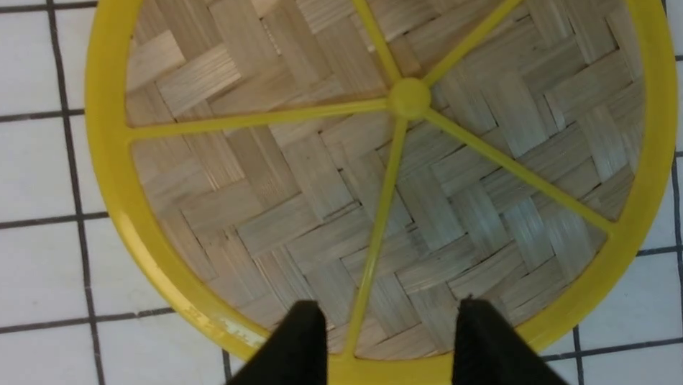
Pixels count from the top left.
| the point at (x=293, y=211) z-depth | 8.9 in. |
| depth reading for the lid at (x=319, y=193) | 8.9 in. |
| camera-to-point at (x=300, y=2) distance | 8.8 in. |
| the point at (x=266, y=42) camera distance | 8.8 in. |
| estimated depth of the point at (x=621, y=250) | 9.6 in. |
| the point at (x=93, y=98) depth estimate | 9.1 in. |
